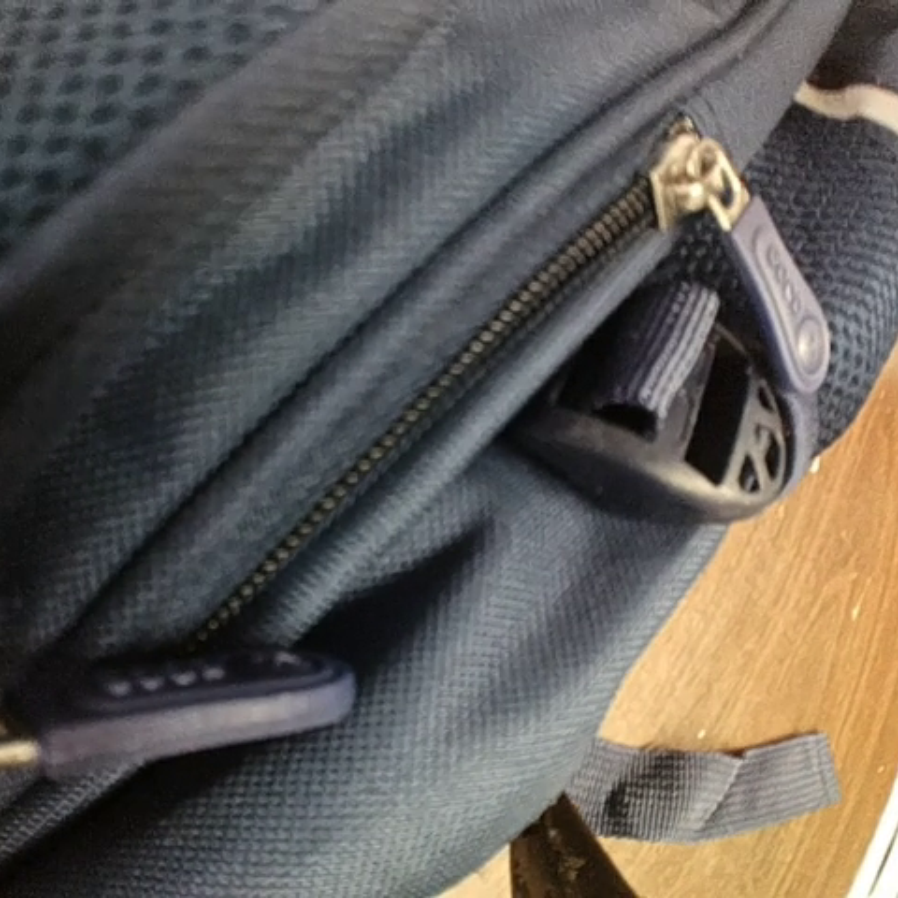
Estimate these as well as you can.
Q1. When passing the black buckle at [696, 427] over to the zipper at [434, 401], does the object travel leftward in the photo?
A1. yes

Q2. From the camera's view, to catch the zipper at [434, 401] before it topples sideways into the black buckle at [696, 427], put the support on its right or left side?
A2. right

